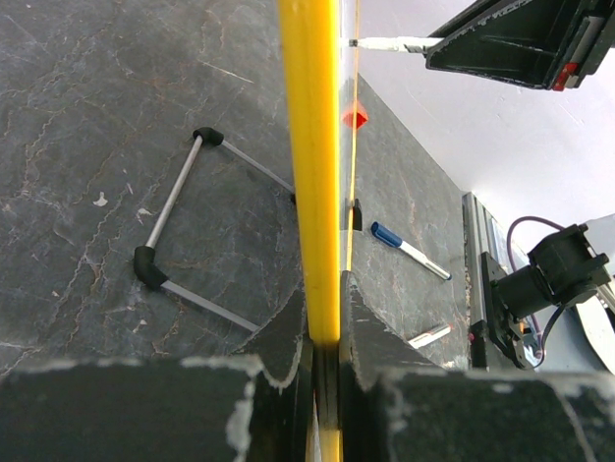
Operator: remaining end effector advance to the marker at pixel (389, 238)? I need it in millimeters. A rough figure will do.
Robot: 208 mm
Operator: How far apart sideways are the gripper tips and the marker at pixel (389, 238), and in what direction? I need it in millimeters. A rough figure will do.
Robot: Right by 64 mm
